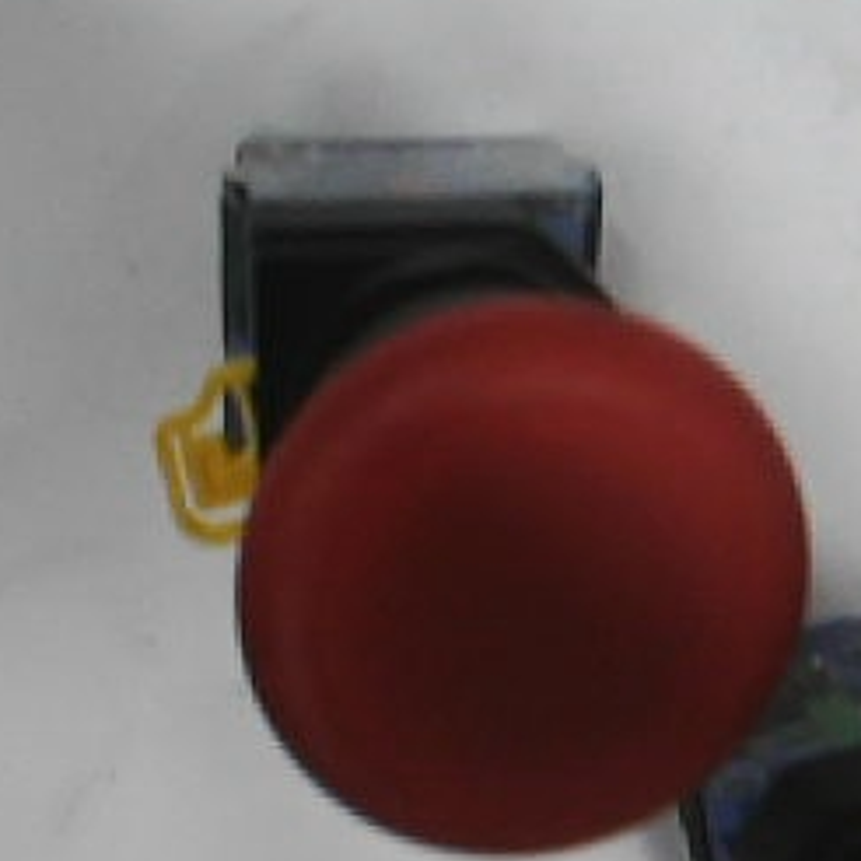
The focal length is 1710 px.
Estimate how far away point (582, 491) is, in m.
0.109
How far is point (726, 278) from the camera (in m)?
0.189
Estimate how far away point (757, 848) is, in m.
0.178
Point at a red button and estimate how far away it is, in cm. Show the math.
Location: (523, 561)
Opposite edges: (243, 574), (806, 574)
Span in pixels = 806 - 243 = 563 px
Physical span ~ 3.7 cm
Depth = focal length * physical span / span in pixels = 1710 * 3.7 / 563 = 11.2 cm
